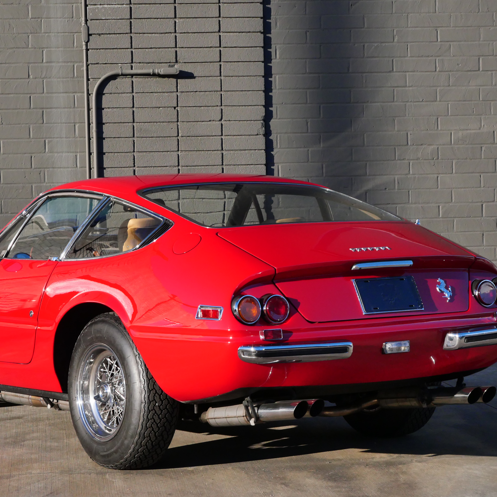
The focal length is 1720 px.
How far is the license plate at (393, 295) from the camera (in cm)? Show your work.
Edges: (358, 296), (418, 292)
Real span ≈ 24.5 cm
Span in the image = sqrt((418 - 358)^2 + (296 - 292)^2) = 60 px
Distance from the camera = focal length * real span / span in the image = 1720 * 24.5 / 60 = 702.3 cm
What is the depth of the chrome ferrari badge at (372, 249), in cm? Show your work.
Edges: (349, 250), (390, 248)
Real span ≈ 16.6 cm
Span in the image = sqrt((390 - 349)^2 + (250 - 248)^2) = 41 px
Distance from the camera = focal length * real span / span in the image = 1720 * 16.6 / 41 = 696.4 cm
